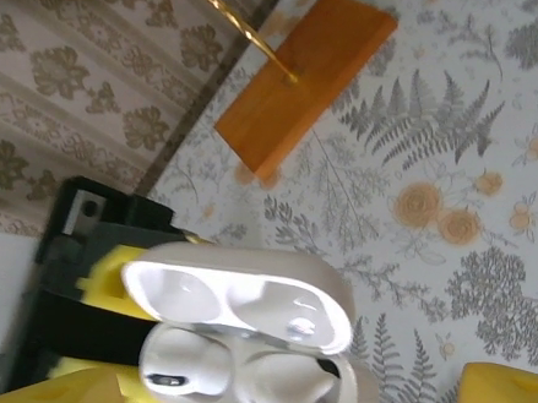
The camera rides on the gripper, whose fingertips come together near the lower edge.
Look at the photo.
- How far left/right, up/down and in/out from the fingertips is the white charging case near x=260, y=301?
- left by 0.6 cm, up by 0.9 cm, forward by 1.6 cm
- how far ahead along the gripper direction is the earbud near x=186, y=363
- 1.5 cm
- If you want to line up with the earbud near x=186, y=363, is it a left or a right move?
- left
